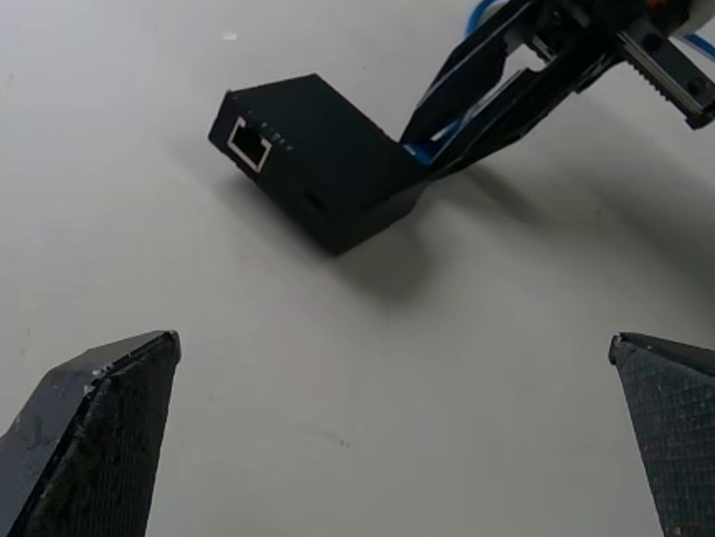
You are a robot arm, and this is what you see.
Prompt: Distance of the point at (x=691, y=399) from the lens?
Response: It's 3.1 in away.

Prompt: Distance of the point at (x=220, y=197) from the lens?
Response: It's 8.4 in away.

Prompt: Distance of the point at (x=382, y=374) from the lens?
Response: It's 7.7 in away.

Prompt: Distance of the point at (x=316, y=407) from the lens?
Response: It's 7.1 in away.

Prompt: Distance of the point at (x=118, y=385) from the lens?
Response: It's 2.9 in away.

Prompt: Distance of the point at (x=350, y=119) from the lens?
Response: It's 9.0 in away.

